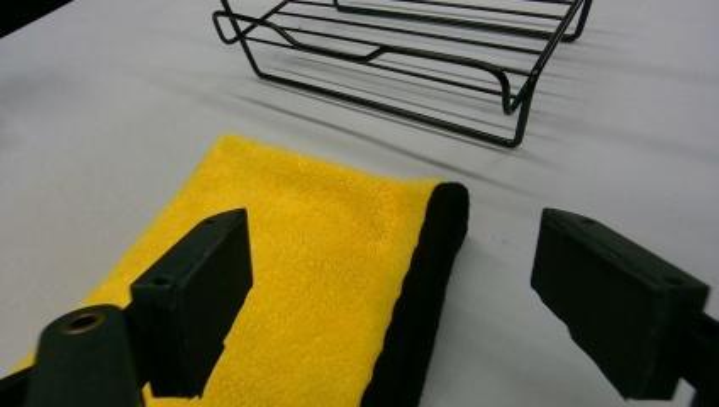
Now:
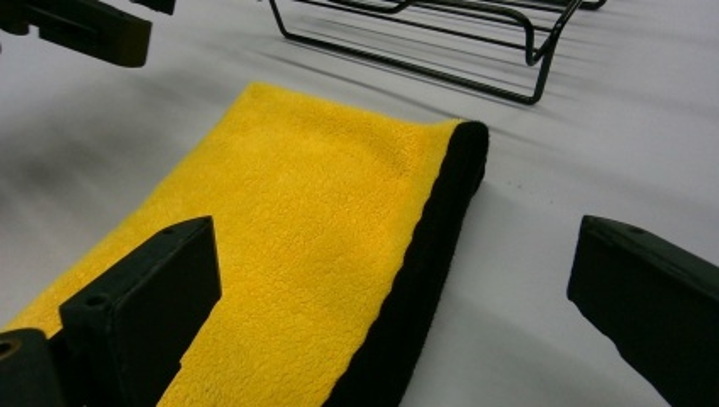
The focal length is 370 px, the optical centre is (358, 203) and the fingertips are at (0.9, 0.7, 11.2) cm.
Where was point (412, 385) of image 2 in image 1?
out of view
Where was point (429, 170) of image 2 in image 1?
[409, 234]
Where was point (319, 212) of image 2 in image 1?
[295, 284]
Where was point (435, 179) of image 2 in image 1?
[414, 247]
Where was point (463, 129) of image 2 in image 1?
[442, 190]
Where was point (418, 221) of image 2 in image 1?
[397, 297]
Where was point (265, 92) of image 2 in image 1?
[236, 146]
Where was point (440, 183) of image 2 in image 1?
[419, 253]
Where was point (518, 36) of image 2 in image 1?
[494, 82]
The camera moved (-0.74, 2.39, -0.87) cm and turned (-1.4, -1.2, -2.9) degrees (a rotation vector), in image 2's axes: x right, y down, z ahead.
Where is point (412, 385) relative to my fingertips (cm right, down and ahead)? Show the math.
In image 1: out of view, so can't triangulate
Depth ≈ 12.5 cm
Right of the camera = (x - centre x) * depth / focal length = (412 - 358) * 12.5 / 370 = 1.8 cm
Down from the camera = (y - centre y) * depth / focal length = (385 - 203) * 12.5 / 370 = 6.1 cm
From the fingertips = (right, down, depth) - fingertips = (1.8, 6.1, 12.5) - (0.9, 0.7, 11.2) = (0.9, 5.4, 1.3) cm
Between the fingers? no
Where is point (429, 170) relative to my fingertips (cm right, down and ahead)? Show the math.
In image 1: (409, 234)
Lens distortion: small
Corrected for the turn = (409, 234) rotated by (1.4, 1.2, 2.9) degrees = (415, 228)
Shift in y = 228 - 170 = 58 px
Pixels from centre = 228 - 203 = 25 px
Depth = (focal length * move down - pixels from centre * move ahead) / shift = (370 * 2.39 - 25 * (-0.87)) / 58 = (884.3 - (-21.75)) / 58 = 906.05 / 58 = 15.6 cm
Right of the camera = (x - centre x) * depth / focal length = (429 - 358) * 15.6 / 370 = 3.0 cm
Down from the camera = (y - centre y) * depth / focal length = (170 - 203) * 15.6 / 370 = -1.4 cm
From the fingertips = (right, down, depth) - fingertips = (3.0, -1.4, 15.6) - (0.9, 0.7, 11.2) = (2.1, -2.1, 4.4) cm
Between the fingers? no
